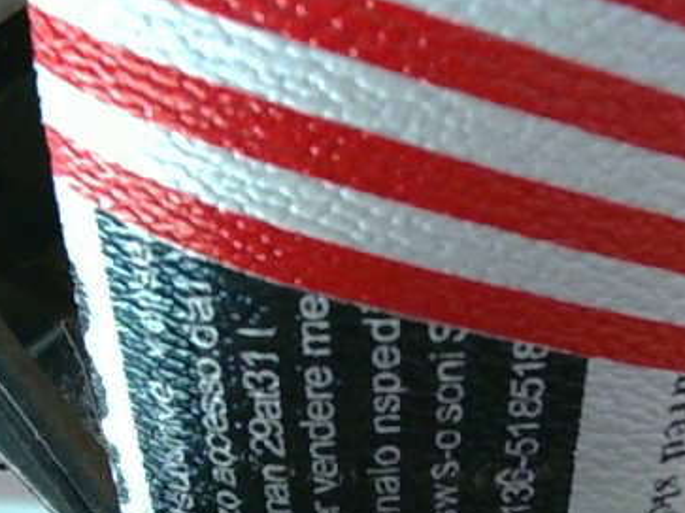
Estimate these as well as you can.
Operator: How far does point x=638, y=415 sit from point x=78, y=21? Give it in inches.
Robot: 2.0in
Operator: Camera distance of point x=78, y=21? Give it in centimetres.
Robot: 5.3cm
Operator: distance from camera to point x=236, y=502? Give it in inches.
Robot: 2.5in
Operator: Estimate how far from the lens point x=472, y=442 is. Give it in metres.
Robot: 0.059m
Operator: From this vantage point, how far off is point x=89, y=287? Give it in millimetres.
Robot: 60mm
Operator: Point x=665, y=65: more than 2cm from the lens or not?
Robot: yes
